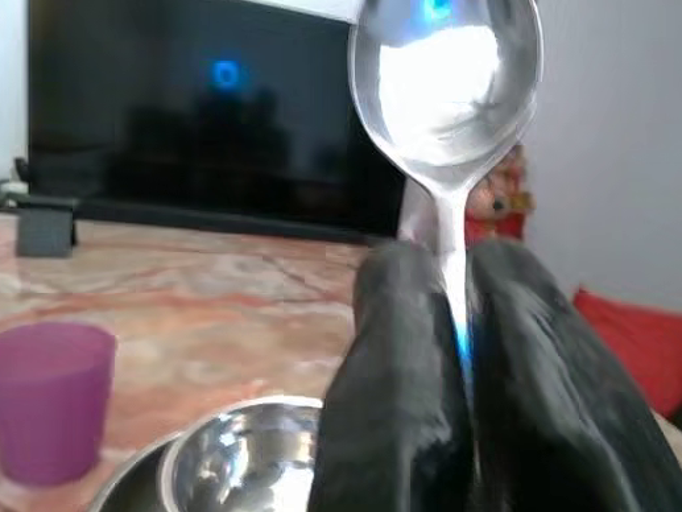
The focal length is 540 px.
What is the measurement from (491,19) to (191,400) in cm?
38.9

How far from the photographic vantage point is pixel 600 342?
0.227 ft

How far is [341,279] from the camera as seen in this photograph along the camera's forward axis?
80.4 cm

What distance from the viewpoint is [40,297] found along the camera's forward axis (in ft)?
1.958

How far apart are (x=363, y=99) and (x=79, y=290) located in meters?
0.600

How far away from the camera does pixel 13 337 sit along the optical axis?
12.69 inches

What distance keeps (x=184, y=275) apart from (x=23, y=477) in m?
0.433

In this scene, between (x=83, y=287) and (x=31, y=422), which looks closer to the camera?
(x=31, y=422)

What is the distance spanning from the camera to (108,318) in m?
0.564

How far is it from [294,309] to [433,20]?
55.6cm

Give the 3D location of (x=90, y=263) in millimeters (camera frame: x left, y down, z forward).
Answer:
(334, 11, 729)

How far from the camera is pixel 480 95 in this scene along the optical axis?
0.384 feet

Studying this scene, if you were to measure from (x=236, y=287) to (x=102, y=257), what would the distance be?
207 millimetres

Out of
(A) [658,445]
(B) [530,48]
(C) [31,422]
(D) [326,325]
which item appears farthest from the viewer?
(D) [326,325]

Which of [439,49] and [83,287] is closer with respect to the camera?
[439,49]

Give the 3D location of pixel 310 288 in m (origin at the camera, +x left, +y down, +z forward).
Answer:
(0.040, 0.046, 0.743)

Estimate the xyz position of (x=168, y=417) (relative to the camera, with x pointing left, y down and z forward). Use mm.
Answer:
(130, 122, 405)

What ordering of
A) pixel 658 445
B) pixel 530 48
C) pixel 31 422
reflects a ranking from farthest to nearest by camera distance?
pixel 31 422, pixel 530 48, pixel 658 445

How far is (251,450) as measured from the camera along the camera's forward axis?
310 mm

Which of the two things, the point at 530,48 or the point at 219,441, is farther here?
the point at 219,441

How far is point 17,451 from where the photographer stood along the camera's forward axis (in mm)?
300

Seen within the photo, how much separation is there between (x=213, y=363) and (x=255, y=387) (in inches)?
2.23

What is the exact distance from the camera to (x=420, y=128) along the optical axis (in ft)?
0.390
